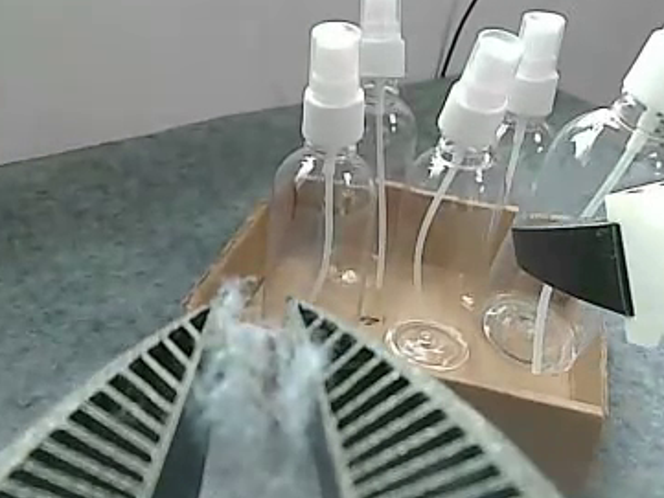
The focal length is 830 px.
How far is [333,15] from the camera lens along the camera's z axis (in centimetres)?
65.6

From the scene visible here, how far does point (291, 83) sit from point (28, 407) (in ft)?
1.281

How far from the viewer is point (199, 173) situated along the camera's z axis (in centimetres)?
58.4

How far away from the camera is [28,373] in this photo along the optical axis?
1.182ft

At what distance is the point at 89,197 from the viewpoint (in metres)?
0.526

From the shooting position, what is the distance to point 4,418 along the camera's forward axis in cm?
33.4

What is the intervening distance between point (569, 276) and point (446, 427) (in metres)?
0.153

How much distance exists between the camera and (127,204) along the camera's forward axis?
0.523m

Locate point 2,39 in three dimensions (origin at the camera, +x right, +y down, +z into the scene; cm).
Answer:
(-20.5, -13.1, 49.9)

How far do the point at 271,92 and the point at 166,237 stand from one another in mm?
209

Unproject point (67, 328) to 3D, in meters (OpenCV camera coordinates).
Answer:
(-0.127, 0.038, 0.394)

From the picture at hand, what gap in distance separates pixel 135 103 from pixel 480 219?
0.948 ft

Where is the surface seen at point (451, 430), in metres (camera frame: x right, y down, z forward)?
(0.014, 0.021, 0.099)

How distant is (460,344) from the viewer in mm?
414

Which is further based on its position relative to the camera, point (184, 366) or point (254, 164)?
point (254, 164)

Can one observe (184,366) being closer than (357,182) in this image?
Yes

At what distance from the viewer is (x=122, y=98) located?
0.573 m

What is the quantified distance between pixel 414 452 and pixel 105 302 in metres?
0.346

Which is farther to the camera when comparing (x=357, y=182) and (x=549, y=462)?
(x=357, y=182)

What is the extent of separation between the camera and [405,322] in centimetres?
42.4

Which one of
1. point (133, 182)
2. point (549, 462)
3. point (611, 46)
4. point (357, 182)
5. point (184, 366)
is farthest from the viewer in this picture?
point (611, 46)

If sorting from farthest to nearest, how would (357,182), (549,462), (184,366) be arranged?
(357,182)
(549,462)
(184,366)

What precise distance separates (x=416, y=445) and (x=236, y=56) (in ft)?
1.812
